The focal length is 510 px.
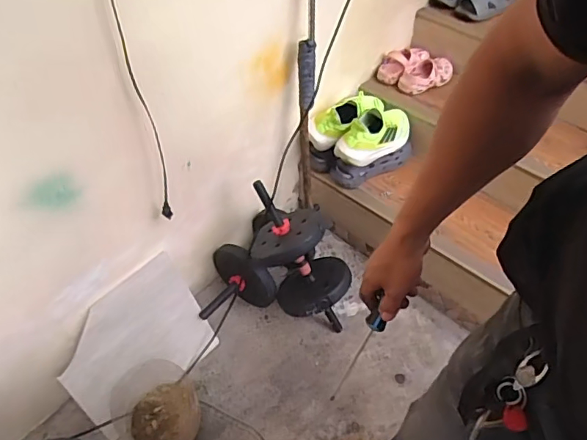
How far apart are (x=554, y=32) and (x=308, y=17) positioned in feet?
3.230

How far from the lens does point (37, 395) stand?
118.4 centimetres

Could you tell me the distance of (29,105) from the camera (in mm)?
781

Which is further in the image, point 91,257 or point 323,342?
point 323,342

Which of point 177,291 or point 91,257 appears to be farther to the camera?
point 177,291

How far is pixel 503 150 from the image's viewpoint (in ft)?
1.654

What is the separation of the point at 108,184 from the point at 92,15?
327 mm

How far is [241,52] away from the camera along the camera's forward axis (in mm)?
1122

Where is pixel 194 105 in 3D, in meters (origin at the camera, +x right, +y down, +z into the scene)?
(-0.216, -0.248, 1.107)

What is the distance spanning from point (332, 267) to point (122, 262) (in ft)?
1.734

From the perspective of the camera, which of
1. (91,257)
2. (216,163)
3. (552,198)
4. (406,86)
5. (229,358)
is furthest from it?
(406,86)

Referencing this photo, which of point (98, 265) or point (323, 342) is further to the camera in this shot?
point (323, 342)

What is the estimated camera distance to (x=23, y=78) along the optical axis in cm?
76.0

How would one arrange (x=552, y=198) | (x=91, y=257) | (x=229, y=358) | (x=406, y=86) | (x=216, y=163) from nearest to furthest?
1. (x=552, y=198)
2. (x=91, y=257)
3. (x=216, y=163)
4. (x=229, y=358)
5. (x=406, y=86)

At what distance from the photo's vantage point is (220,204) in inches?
53.92

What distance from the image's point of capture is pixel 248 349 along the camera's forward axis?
1.434 metres

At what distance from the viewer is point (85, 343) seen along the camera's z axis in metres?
1.149

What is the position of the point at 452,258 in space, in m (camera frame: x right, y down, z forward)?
(0.418, 0.101, 1.340)

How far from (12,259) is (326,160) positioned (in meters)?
0.869

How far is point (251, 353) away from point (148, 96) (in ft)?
2.551

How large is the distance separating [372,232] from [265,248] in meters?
0.401

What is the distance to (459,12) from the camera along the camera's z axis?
162.4 centimetres

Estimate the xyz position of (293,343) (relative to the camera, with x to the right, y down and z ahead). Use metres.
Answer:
(-0.001, 0.354, 1.457)
